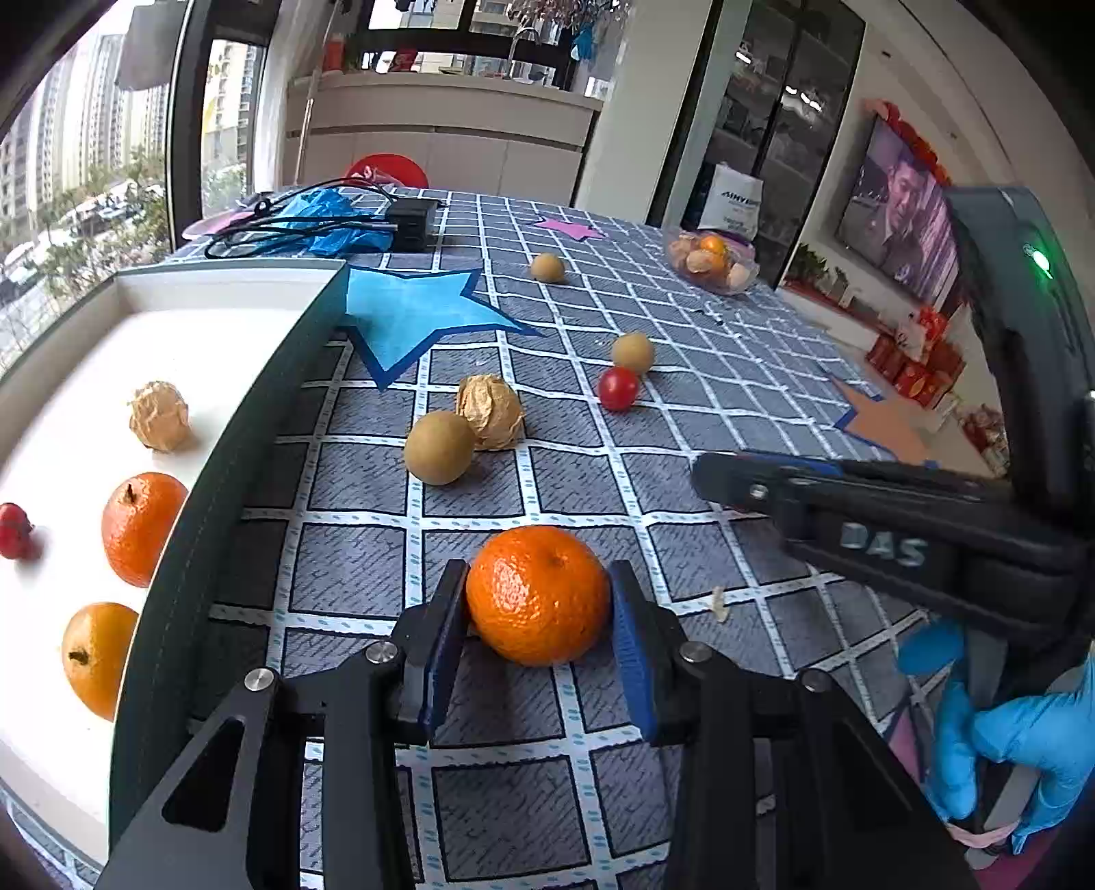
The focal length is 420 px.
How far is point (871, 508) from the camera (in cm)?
6.9
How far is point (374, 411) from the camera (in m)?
0.173
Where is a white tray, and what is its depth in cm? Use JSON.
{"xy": [196, 326], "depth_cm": 18.6}
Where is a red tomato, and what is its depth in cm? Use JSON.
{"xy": [617, 387], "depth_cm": 20.1}
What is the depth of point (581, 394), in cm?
21.4
